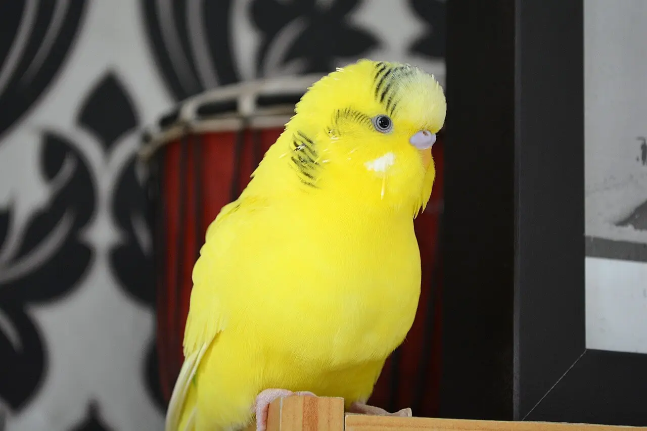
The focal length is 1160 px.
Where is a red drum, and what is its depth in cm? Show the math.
Location: (215, 179)
Edges: (153, 127), (435, 385)
Size in the image = √((435 − 153)² + (385 − 127)²) = 382 px
Physical size ≈ 18.0 cm
Distance from the camera = focal length × physical size / size in the image = 1160 × 18.0 / 382 = 54.7 cm
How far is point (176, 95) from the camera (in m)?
0.645
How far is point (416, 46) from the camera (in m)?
0.669
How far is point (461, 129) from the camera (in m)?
0.447
